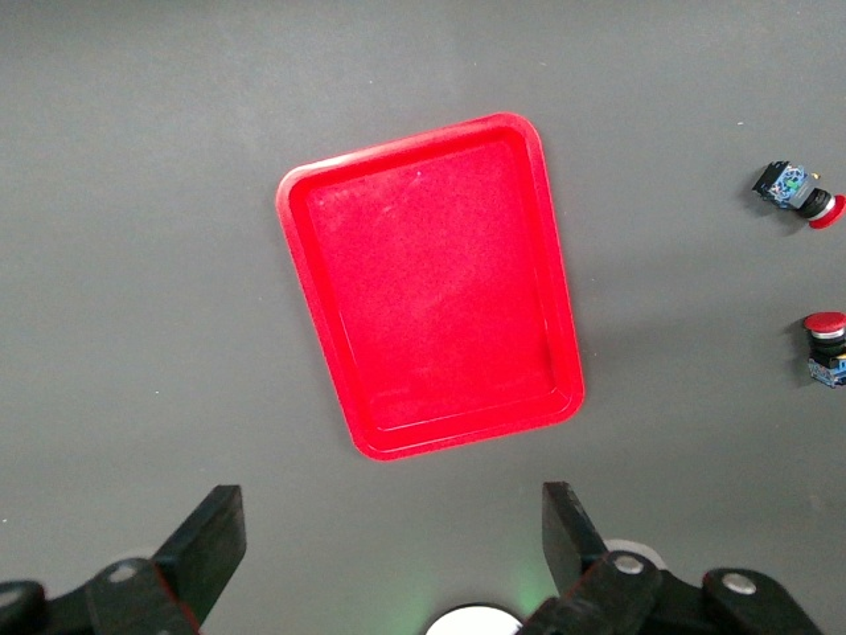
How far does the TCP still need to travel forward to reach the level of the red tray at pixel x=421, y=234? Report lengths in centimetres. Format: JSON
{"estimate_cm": 38.7}
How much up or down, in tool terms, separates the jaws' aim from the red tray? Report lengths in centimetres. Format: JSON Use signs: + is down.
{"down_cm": -12.2}
